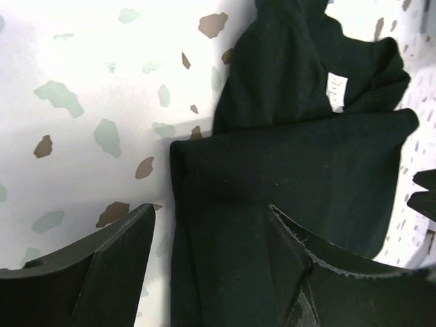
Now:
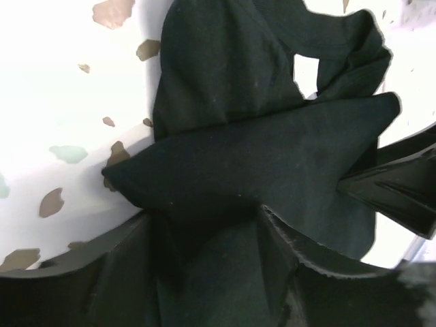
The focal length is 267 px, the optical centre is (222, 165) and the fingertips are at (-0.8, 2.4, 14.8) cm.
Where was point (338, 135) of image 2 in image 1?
[362, 145]
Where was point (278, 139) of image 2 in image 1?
[312, 142]
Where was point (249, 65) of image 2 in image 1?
[298, 80]
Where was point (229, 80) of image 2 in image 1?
[280, 91]
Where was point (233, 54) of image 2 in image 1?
[287, 71]
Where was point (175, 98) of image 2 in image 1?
[237, 101]
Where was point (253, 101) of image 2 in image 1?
[296, 109]
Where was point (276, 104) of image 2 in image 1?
[311, 113]
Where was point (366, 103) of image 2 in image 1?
[388, 116]
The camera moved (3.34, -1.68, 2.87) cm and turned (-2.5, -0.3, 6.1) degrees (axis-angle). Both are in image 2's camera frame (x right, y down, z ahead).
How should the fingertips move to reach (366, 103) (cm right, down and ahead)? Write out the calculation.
In image 1: (388, 116)
Lens distortion: too large to triangulate
Depth by eye ≈ 21.8 cm
Right of the camera ≈ 11.9 cm
Down from the camera ≈ -5.2 cm
Offset = (right, down, depth) − fingertips = (11.9, -5.2, 21.8) − (-0.8, 2.4, 14.8) = (12.7, -7.6, 7.0) cm
Between the fingers? no
